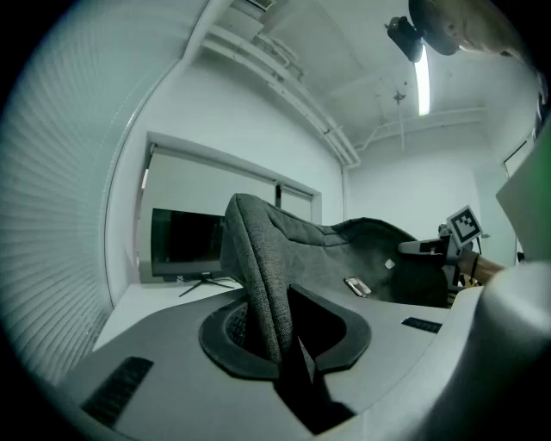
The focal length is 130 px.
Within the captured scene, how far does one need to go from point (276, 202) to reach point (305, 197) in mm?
617

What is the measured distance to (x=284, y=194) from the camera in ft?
5.600

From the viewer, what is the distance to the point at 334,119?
211.6 centimetres

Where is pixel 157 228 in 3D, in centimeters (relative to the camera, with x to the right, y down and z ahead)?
(-60.2, 4.4, 52.2)

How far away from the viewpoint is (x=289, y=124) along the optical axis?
158.1cm

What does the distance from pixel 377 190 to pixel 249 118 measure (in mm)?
2763

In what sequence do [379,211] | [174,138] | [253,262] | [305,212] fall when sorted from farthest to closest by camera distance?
[379,211] → [305,212] → [174,138] → [253,262]

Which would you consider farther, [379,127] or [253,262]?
[379,127]

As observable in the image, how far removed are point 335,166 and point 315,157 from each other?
2.732ft

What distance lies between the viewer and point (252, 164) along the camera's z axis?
1171 mm

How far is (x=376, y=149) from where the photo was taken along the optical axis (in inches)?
93.11

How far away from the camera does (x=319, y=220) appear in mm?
1976

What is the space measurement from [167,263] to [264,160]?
1.180 metres

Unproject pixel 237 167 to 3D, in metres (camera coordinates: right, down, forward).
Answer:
(-0.390, -0.512, 1.187)

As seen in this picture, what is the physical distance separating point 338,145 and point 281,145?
1.373 meters

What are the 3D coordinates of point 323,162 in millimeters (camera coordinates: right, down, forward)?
(820, -1031, 2140)

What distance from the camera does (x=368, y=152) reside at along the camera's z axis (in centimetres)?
250.8

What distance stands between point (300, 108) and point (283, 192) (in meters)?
1.174

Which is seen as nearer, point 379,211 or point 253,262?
point 253,262

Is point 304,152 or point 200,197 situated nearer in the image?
point 200,197

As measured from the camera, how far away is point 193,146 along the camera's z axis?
83.5 cm

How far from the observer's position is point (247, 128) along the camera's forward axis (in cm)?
112.4

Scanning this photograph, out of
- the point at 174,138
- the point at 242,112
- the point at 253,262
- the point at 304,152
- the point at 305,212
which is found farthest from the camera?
the point at 305,212
